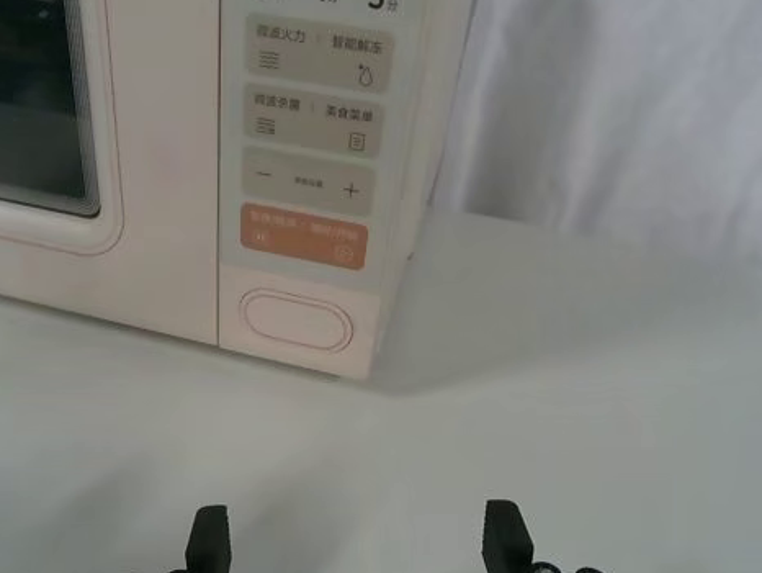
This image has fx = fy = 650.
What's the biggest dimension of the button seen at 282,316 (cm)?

Approximately 5.7 cm.

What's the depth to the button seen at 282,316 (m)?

About 0.322 m from the camera.

